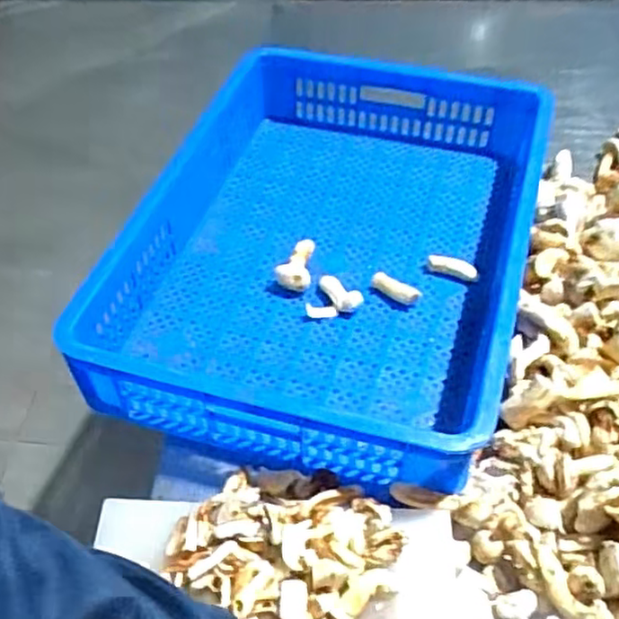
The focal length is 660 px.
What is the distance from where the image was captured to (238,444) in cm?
63.7

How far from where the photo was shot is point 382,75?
933 mm

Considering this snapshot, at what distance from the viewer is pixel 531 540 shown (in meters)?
0.541

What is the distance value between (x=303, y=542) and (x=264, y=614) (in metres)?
0.067

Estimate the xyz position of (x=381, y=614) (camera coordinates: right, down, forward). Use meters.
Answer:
(0.058, 0.250, 0.502)

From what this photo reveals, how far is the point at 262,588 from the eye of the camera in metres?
0.510

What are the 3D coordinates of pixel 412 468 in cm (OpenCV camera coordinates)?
(9.3, 14.7, 58.3)

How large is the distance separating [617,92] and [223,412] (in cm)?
79.0

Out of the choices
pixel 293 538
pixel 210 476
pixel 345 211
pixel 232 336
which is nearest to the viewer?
pixel 293 538

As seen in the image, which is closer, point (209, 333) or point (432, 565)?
point (432, 565)

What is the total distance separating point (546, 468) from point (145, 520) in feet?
1.208

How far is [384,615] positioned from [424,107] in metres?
0.671

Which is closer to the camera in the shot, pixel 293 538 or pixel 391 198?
pixel 293 538

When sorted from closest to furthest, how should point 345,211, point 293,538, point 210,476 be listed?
point 293,538
point 210,476
point 345,211

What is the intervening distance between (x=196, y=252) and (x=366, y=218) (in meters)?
0.221

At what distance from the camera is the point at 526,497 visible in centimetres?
58.0

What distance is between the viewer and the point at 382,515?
0.548 m

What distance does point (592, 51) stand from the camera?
124.8 cm

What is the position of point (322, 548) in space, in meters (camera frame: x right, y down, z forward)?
(0.011, 0.199, 0.518)

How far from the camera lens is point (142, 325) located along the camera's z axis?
74.2cm

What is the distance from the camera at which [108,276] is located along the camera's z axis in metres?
0.683

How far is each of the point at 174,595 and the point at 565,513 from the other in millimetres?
367

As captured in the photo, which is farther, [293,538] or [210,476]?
[210,476]
